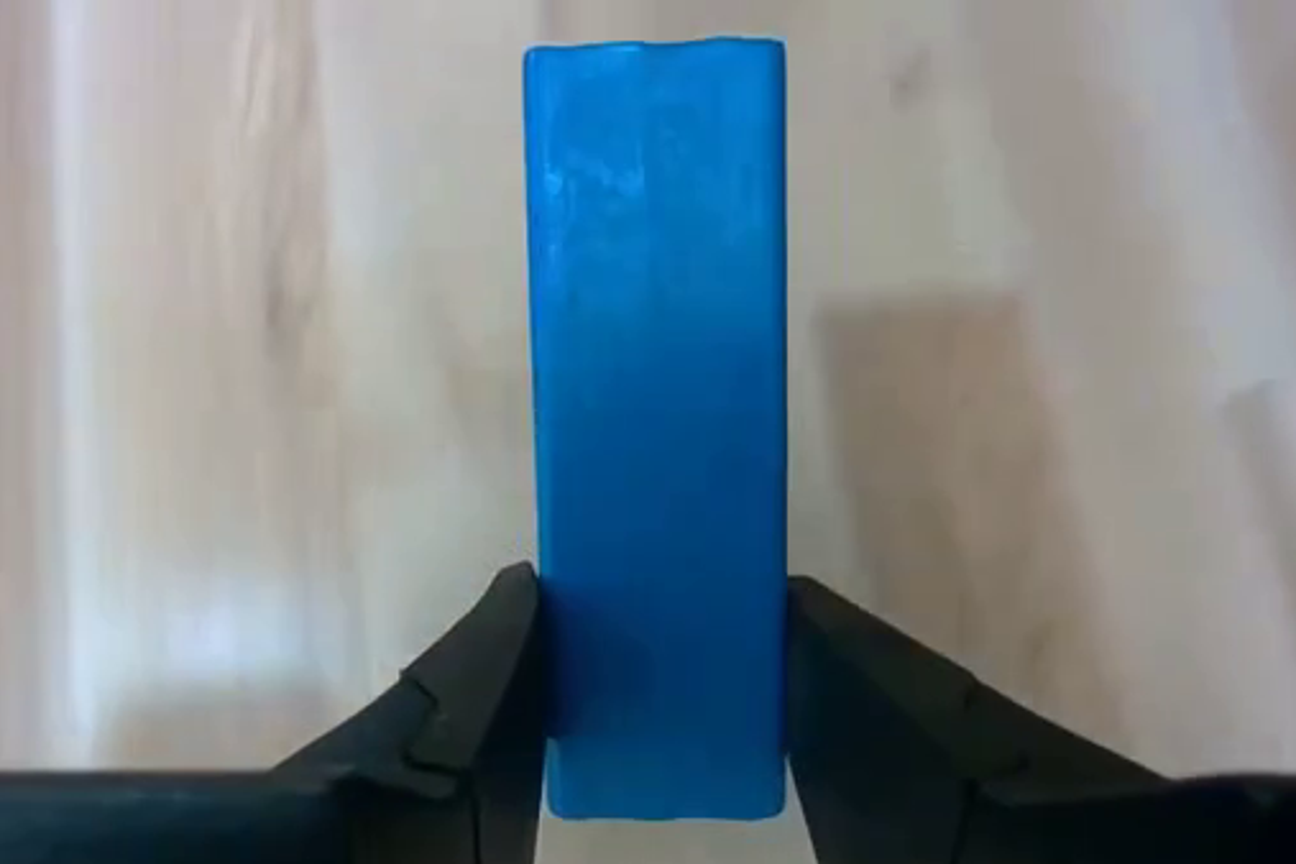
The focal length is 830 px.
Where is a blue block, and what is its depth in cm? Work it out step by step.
Location: (653, 116)
Opposite edges: (538, 428), (783, 428)
Apparent size = 783 - 538 = 245 px
True size ~ 2.8 cm
Depth = focal length * true size / apparent size = 830 * 2.8 / 245 = 9.5 cm
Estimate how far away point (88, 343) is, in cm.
13.4
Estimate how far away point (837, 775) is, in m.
0.08
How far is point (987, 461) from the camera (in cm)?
15.9
